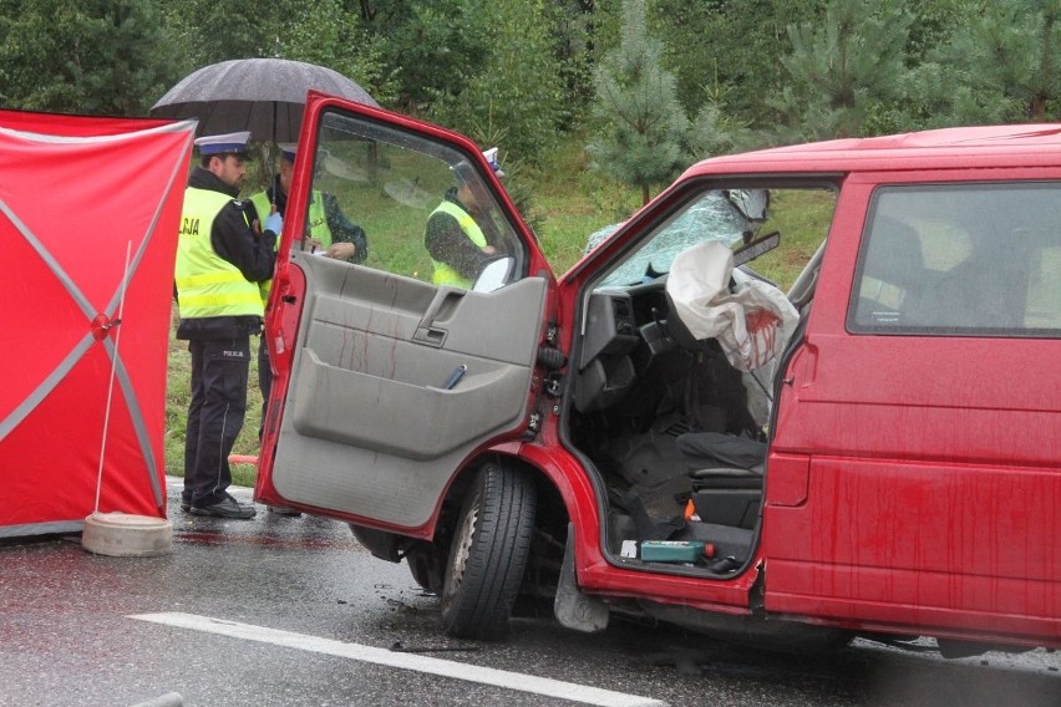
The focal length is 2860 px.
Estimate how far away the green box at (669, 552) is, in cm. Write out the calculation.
Edge pixels: (640, 550), (704, 552)
Physical span ≈ 21.3 cm
Span in pixels = √((704 − 640)² + (552 − 550)²) = 64 px
Depth = focal length × physical span ÷ span in pixels = 2860 × 21.3 ÷ 64 = 951.8 cm
